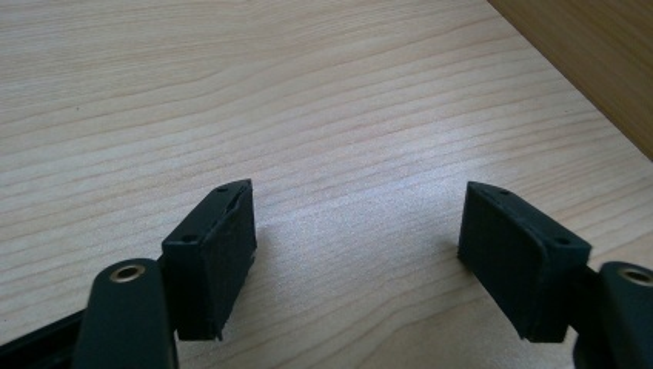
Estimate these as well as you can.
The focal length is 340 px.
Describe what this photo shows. Two black gripper fingers, one on the left and one on the right, are held apart over a light wood-grain surface. Nothing is between them. A darker brown wood-grain area fills the top right corner.
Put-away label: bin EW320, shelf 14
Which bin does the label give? EW320
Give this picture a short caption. Open black gripper over pale wood
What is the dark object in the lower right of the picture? It is one of the gripper's black fingers.
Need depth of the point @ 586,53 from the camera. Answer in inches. 5.3 inches.
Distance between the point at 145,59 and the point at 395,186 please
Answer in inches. 4.9 inches.
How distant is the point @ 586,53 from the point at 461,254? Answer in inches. 4.1 inches.
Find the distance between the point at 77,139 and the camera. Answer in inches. 5.0 inches.
